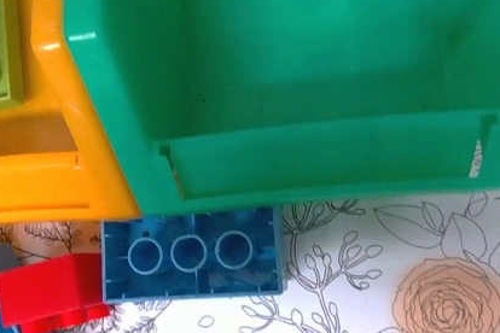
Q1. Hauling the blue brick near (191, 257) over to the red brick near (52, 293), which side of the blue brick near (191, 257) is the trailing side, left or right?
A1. right

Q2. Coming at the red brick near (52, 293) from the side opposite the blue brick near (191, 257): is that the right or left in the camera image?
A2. left

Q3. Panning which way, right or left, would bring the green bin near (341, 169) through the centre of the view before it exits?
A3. right

